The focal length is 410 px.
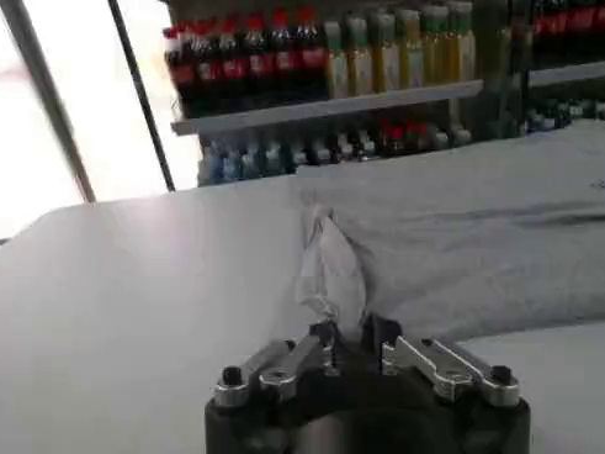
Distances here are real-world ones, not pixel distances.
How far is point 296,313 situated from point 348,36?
3.436ft

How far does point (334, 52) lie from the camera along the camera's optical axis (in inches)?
43.82

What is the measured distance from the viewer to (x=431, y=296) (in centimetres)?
24.0

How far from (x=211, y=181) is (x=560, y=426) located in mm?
1193

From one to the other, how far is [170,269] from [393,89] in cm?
99.7

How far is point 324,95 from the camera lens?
1.164 metres

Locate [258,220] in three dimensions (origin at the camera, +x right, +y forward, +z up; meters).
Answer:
(-0.040, 0.377, 0.006)

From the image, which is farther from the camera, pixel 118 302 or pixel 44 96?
pixel 44 96

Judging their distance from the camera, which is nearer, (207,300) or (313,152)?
(207,300)

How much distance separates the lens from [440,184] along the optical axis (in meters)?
0.382

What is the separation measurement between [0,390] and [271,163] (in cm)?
104.0

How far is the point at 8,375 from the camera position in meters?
0.245

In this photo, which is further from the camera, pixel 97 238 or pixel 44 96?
pixel 44 96

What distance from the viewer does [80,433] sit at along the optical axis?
7.83 inches

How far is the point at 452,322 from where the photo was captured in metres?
0.219

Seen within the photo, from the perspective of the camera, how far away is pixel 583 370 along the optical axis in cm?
18.1

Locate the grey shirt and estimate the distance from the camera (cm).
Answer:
[513,236], 28.5 cm

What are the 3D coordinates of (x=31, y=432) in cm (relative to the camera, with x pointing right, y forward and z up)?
(-13.2, 20.4, -10.0)
